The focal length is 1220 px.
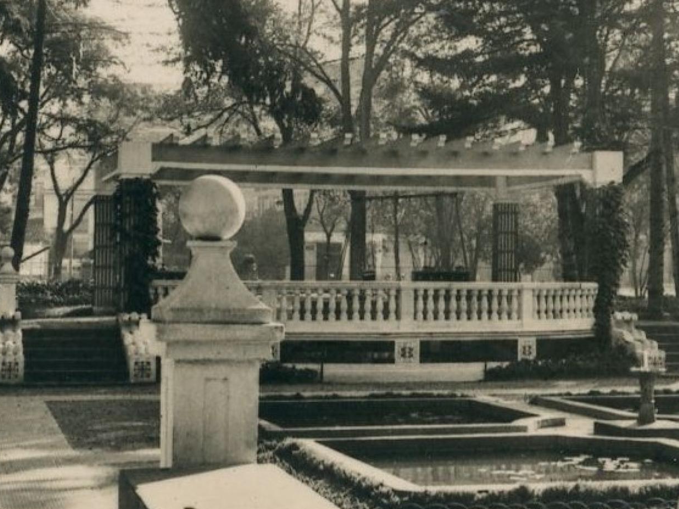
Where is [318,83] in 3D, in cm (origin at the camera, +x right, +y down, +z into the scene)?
(-75, -612, 4363)

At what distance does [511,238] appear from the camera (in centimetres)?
2772

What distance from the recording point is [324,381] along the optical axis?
69.7 ft

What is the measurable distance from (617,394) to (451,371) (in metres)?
4.49

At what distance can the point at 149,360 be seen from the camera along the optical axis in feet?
68.4

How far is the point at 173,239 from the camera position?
56.6 meters

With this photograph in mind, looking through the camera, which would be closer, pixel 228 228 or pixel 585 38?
pixel 228 228

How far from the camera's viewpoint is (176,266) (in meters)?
49.2

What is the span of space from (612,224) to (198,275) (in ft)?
61.7

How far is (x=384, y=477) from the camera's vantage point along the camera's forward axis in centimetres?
975

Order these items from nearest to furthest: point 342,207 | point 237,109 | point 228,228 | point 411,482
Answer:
point 228,228, point 411,482, point 237,109, point 342,207

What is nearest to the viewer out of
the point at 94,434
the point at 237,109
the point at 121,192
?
the point at 94,434

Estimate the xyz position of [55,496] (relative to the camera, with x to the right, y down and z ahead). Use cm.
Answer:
(-231, 197, 988)

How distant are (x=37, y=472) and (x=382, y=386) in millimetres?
9857

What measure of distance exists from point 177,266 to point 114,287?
22038 millimetres

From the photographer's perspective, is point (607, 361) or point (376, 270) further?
point (376, 270)

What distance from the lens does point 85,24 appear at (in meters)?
32.9

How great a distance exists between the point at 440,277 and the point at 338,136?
479 centimetres

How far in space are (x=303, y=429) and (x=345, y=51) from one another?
2346 cm

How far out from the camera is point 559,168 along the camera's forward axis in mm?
23900

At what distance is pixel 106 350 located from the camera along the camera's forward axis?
21.9 meters

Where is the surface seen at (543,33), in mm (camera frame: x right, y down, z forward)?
(5022, -5452, 30123)

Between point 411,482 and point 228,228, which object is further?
point 411,482
